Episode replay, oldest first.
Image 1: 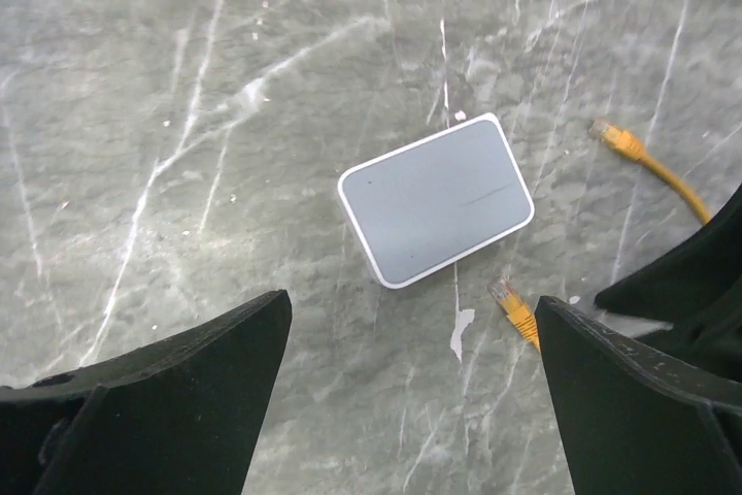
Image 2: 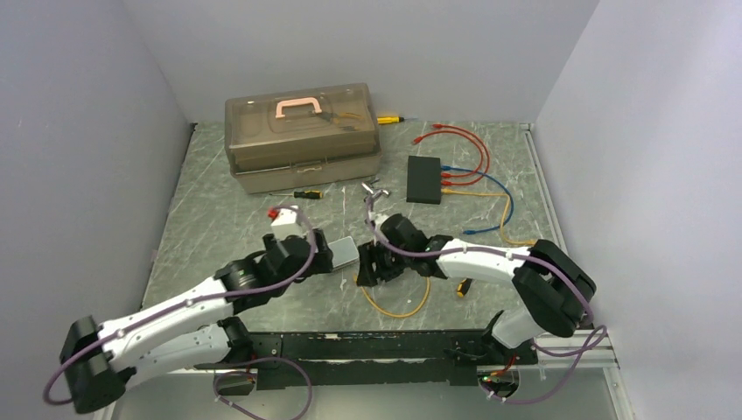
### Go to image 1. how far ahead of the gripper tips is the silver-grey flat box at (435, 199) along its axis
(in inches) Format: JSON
{"value_in": 3.8}

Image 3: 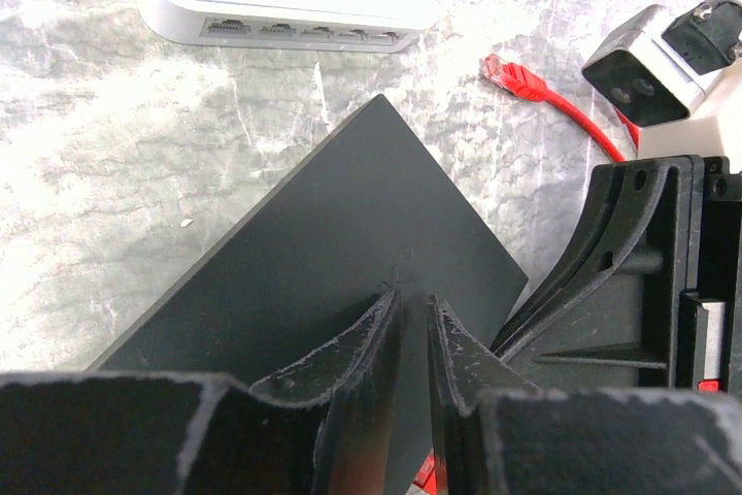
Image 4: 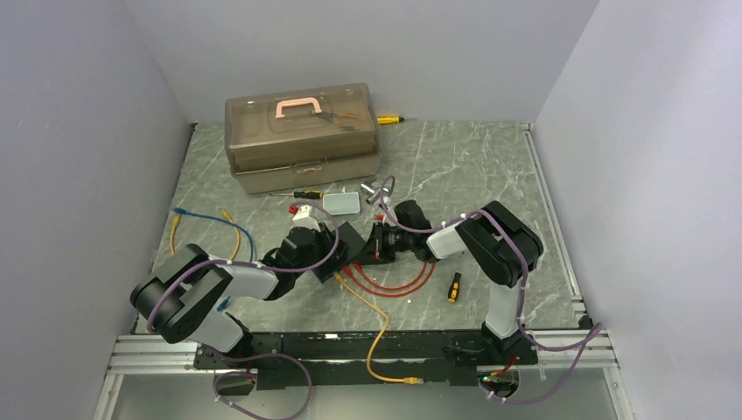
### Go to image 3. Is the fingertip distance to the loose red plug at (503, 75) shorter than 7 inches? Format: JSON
{"value": true}

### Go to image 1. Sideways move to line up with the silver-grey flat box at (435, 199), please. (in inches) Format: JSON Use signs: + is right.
{"right_in": 0.3}

